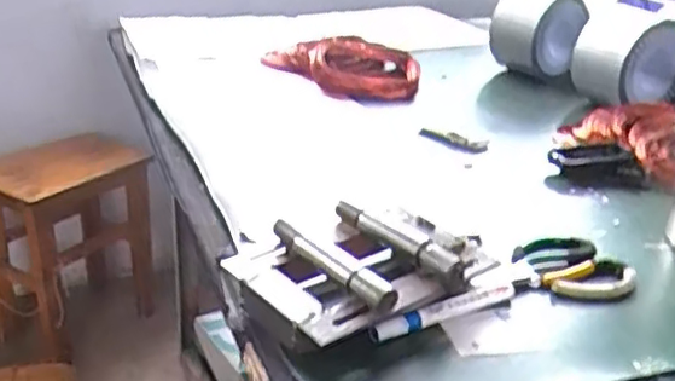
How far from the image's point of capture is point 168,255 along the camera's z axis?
82.74 inches

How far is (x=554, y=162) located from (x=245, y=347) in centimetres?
54.8

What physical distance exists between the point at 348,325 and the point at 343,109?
28.40 inches

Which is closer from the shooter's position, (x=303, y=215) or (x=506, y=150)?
(x=506, y=150)

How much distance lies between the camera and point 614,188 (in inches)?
37.21

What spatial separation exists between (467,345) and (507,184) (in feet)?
1.352

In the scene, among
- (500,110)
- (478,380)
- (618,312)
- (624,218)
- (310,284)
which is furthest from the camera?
(500,110)

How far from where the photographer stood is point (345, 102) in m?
1.243

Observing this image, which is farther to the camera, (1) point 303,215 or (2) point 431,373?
(1) point 303,215

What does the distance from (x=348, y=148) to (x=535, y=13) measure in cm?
42.8

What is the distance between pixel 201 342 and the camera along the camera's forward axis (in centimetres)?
175.5

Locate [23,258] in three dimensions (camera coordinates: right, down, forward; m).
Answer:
(-0.745, 0.160, 1.806)

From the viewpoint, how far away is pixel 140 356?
1779 mm

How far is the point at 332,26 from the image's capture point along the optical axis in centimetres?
160.7

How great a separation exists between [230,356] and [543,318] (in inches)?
46.28

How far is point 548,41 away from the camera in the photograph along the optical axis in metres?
1.335

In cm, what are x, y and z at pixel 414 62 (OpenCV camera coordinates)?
(13.2, -21.8, 127.6)

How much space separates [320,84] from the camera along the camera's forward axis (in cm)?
123.7

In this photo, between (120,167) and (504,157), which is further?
(120,167)

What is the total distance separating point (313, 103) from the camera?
4.163 feet

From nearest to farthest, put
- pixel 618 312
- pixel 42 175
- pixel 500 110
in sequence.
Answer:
pixel 618 312 → pixel 500 110 → pixel 42 175

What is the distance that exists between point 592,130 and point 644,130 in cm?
7.5

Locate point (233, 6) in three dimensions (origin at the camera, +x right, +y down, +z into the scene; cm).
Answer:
(-27.8, -49.1, 201.1)
